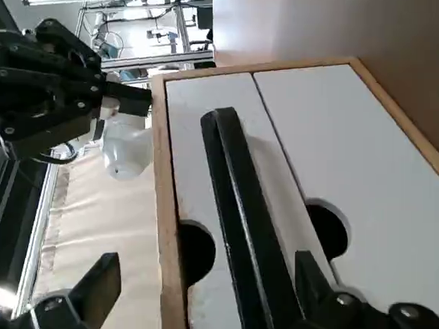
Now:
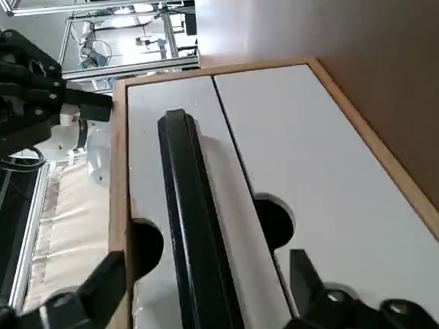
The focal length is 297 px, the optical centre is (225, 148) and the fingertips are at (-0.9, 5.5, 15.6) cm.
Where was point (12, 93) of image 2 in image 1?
[54, 84]
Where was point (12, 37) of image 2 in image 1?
[53, 27]
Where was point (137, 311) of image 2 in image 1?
[194, 320]
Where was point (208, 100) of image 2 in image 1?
[250, 98]
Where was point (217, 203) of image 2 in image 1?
[270, 207]
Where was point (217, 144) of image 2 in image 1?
[263, 144]
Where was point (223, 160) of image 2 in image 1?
[271, 162]
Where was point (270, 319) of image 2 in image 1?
out of view
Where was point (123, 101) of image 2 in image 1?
[162, 96]
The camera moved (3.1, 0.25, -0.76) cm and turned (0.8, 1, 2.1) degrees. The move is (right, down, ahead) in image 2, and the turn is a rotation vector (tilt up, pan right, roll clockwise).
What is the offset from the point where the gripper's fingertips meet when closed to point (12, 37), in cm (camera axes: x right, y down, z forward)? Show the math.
Same point in image 1: (53, 27)
Lens distortion: small
Without the rotation = (53, 27) rotated by (-0.8, -1, -2.1) degrees = (43, 37)
Parallax in x = 43 - 12 = 31 px
Pixels from centre = 43 - 225 = -182 px
Depth = (focal length * move right - pixels from centre * move ahead) / parallax = (297 * 3.1 - (-182) * (-0.76)) / 31 = (920.7 - 138.32) / 31 = 782.38 / 31 = 25.2 cm
Right of the camera: about -18.3 cm
Down from the camera: about -9.6 cm
From the fingertips = (right, down, depth) - fingertips = (-18.3, -9.6, 25.2) - (-0.9, 5.5, 15.6) = (-17.4, -15.1, 9.6) cm
Between the fingers? no
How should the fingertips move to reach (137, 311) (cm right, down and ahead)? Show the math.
Same point in image 1: (194, 320)
Lens distortion: small
Without the rotation = (194, 320) rotated by (-0.8, -1, -2.1) degrees = (195, 327)
Parallax in x = 195 - 137 = 58 px
Pixels from centre = 195 - 225 = -30 px
Depth = (focal length * move right - pixels from centre * move ahead) / parallax = (297 * 3.1 - (-30) * (-0.76)) / 58 = (920.7 - 22.8) / 58 = 897.9 / 58 = 15.5 cm
Right of the camera = (x - centre x) * depth / focal length = (137 - 225) * 15.5 / 297 = -4.6 cm
Down from the camera = (y - centre y) * depth / focal length = (311 - 148) * 15.5 / 297 = 8.5 cm
From the fingertips = (right, down, depth) - fingertips = (-4.6, 8.5, 15.5) - (-0.9, 5.5, 15.6) = (-3.7, 3.0, -0.1) cm
Between the fingers? no
